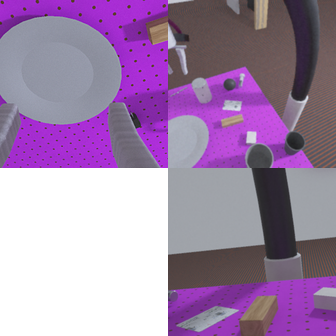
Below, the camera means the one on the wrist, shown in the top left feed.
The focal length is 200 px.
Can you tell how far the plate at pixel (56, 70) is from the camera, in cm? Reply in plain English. Measured from the camera, the plate at pixel (56, 70) is 38.3 centimetres away.
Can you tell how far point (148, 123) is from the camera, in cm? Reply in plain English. Measured from the camera, point (148, 123) is 47.4 centimetres away.
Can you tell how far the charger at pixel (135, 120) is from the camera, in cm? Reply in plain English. Measured from the camera, the charger at pixel (135, 120) is 44.2 centimetres away.
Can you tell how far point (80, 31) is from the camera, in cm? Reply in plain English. Measured from the camera, point (80, 31) is 32.6 centimetres away.
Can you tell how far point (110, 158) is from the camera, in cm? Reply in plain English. Measured from the camera, point (110, 158) is 55.3 centimetres away.
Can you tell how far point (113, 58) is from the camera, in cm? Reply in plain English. Measured from the camera, point (113, 58) is 35.3 centimetres away.
